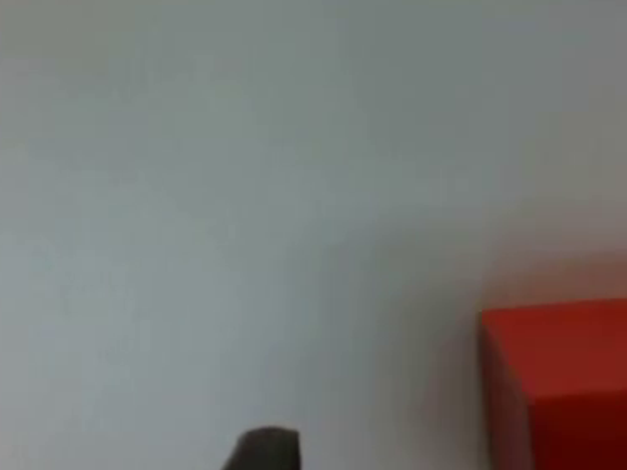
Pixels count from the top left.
Please report the distance between the lens and point <611, 242>.

15.7 centimeters

Please report the distance between the lens and point <431, 4>.

15.6 centimeters

Please report the distance between the lens and point <444, 287>.

15.9 centimeters

Please report the distance between the lens and point <339, 367>.

16.0 centimeters

Please report the distance between the lens and point <90, 350>.

16.1 centimeters

Please report the distance between the lens and point <511, 344>.

13.4 centimeters

Give the 3D distance separating point <611, 242> and point <511, 344>.

3.3 centimeters

